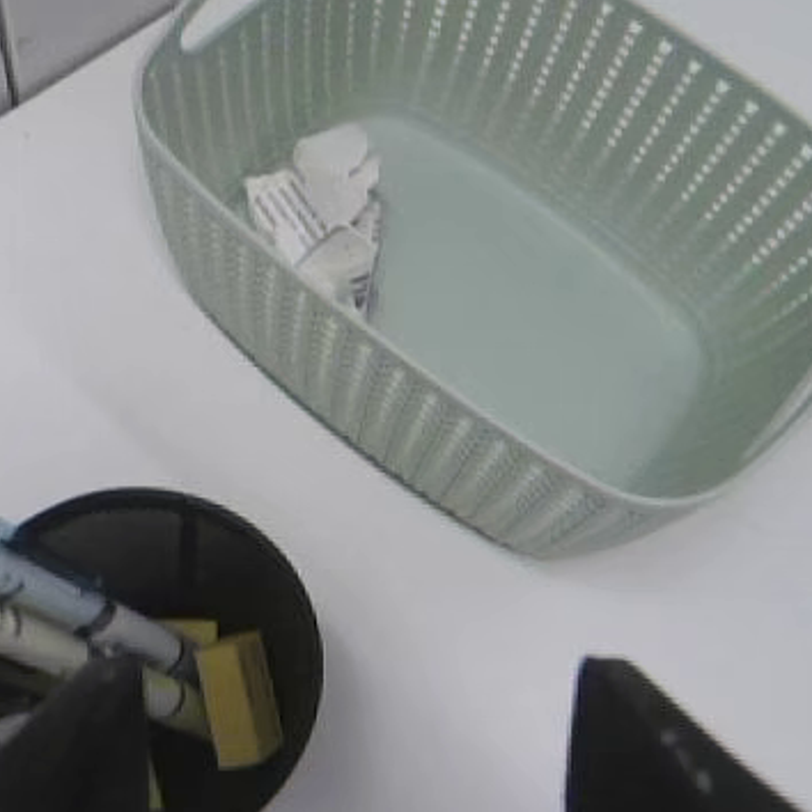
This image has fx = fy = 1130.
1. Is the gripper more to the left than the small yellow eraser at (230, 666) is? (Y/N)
N
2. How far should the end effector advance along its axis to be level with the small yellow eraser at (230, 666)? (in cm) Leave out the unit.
14.4
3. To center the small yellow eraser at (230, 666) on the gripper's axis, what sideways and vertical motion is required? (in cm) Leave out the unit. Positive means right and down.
-2.8, 8.3
